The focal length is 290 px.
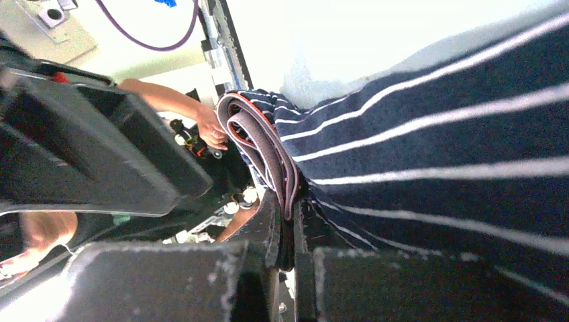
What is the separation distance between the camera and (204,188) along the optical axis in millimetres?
182

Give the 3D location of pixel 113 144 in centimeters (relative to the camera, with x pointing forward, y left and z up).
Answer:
(13.1, 7.9, 0.8)

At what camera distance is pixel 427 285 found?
0.105ft

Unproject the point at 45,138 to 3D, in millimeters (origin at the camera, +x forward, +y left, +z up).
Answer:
(133, 113, 11)

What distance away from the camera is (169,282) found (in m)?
0.032

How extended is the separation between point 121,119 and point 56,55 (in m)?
0.907

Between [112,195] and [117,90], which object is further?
[117,90]

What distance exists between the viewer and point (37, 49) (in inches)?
30.62

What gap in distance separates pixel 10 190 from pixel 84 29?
1055 millimetres

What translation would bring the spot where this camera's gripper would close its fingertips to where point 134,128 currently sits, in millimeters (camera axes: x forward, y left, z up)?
(33, 97, 39)

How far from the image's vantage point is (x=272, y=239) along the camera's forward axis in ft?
0.279

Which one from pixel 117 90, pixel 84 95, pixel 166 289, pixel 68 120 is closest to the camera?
pixel 166 289

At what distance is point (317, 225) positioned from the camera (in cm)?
9.6

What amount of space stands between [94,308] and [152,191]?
110 mm

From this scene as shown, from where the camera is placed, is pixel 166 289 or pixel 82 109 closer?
pixel 166 289

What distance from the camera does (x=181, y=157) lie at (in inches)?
7.15

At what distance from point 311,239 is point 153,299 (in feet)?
0.187

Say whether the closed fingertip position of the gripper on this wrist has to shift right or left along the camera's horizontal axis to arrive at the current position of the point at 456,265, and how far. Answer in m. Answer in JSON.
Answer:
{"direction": "right", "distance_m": 0.020}

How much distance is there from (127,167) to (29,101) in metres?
0.049

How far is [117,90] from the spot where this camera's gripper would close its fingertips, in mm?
125

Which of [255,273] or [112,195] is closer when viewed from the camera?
[255,273]

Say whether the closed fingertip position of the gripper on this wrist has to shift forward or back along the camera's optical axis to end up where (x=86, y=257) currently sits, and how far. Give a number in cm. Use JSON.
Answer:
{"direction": "back", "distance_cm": 11.5}

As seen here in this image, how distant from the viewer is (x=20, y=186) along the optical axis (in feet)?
0.448

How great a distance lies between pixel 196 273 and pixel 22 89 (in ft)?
0.456

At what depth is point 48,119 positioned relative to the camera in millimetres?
130

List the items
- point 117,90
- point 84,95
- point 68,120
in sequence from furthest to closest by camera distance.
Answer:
1. point 117,90
2. point 84,95
3. point 68,120

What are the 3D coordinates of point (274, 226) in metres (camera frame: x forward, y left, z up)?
(0.096, 0.004, -0.021)
